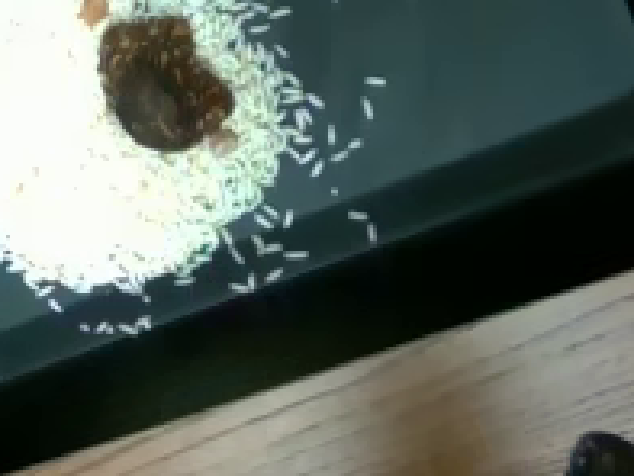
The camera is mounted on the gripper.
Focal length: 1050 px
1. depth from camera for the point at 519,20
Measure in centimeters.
31.3 centimeters.
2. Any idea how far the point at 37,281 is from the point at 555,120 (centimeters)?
16.9 centimeters.
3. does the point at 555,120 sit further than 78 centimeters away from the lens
No.
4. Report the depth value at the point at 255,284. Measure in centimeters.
34.9 centimeters.
